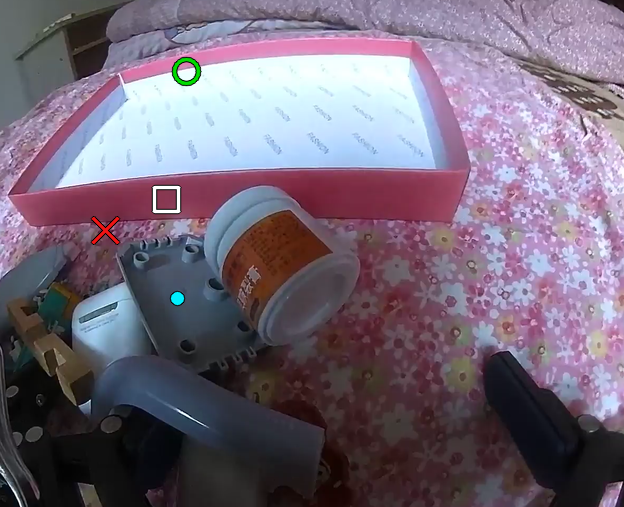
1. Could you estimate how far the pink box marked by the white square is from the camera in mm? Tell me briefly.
Estimated at 142 mm.
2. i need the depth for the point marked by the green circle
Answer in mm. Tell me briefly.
It's about 249 mm away.
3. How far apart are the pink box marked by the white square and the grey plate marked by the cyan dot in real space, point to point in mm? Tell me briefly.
Just about 52 mm.
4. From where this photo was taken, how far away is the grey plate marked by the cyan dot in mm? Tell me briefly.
Maybe 117 mm.
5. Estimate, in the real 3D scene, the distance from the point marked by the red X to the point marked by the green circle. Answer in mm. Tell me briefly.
About 177 mm, straight-line.
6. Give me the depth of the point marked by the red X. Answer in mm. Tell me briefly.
The depth is 159 mm.
